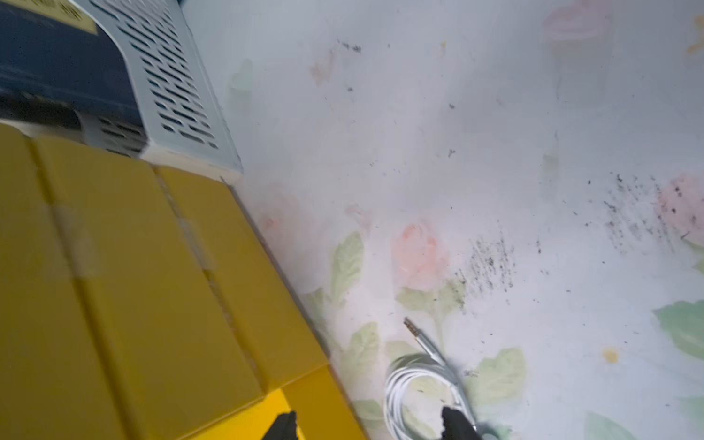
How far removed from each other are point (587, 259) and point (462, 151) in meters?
0.103

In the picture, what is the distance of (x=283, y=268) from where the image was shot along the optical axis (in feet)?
0.986

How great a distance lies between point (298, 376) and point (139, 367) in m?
0.103

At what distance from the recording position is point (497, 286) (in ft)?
0.690

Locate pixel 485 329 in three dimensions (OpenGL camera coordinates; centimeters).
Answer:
(9.2, -7.1, -21.1)

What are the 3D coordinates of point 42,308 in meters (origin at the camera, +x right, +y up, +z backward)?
(-0.135, -0.036, -0.139)

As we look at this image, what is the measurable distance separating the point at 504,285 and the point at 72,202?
26.5 cm

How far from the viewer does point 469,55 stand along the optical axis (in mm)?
238

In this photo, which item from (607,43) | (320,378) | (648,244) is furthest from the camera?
(320,378)

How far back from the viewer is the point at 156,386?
0.148 meters

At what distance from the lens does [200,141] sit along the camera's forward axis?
12.07 inches

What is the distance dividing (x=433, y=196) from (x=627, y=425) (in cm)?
17.3

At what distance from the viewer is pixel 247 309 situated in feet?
0.744

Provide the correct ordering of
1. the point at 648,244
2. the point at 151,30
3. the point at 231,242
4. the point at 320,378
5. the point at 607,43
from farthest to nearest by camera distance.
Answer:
1. the point at 151,30
2. the point at 231,242
3. the point at 320,378
4. the point at 607,43
5. the point at 648,244

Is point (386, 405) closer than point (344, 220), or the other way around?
point (386, 405)

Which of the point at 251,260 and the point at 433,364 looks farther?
the point at 251,260

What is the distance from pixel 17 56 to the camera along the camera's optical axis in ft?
0.907

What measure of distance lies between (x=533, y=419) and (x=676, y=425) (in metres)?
0.070

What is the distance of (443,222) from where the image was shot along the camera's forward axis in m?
0.233

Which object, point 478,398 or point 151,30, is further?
point 151,30

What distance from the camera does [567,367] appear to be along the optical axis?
186mm

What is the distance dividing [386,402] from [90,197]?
0.236 metres

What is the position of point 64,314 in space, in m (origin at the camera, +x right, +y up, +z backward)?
(-0.130, -0.040, -0.144)
